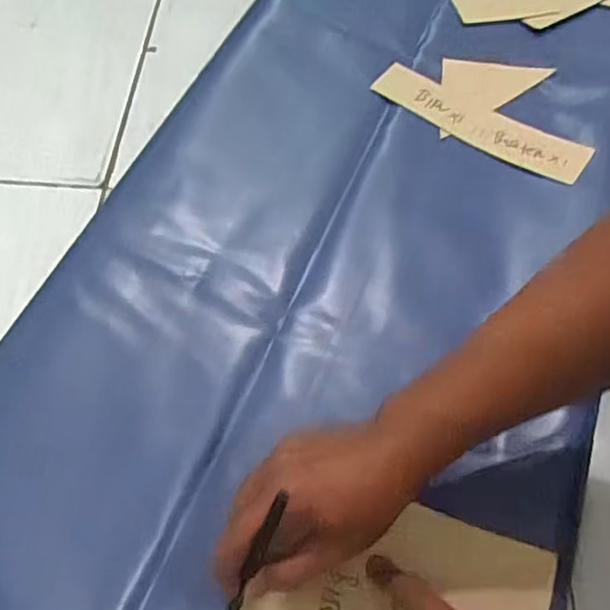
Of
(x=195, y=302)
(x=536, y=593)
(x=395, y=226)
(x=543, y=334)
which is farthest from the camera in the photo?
(x=395, y=226)

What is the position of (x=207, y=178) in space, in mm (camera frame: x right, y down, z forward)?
(-91, -118, 555)

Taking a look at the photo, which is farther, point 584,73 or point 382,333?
point 584,73

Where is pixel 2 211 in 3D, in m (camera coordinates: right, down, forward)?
(-0.295, -0.091, 0.578)

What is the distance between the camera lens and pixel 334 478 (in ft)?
1.11

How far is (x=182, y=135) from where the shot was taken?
0.57 meters

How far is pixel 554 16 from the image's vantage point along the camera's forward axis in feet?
2.39

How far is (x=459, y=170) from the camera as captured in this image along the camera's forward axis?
598 mm

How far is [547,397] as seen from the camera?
33.8 centimetres

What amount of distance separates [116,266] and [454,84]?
0.41 meters

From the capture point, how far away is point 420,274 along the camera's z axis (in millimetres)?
546

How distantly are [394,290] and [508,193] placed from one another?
0.519 ft

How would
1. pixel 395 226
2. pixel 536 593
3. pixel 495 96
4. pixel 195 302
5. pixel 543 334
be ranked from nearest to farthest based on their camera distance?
pixel 543 334
pixel 536 593
pixel 195 302
pixel 395 226
pixel 495 96

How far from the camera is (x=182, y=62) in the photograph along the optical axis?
0.74 m

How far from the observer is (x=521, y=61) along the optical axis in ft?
2.24

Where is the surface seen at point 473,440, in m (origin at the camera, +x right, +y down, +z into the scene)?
(0.099, 0.080, 0.350)

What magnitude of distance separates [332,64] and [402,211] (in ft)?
0.65

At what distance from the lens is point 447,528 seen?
0.42m

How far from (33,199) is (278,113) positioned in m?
0.26

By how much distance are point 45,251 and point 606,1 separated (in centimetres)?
70.9

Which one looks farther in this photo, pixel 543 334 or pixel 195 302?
pixel 195 302

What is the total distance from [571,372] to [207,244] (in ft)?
1.04
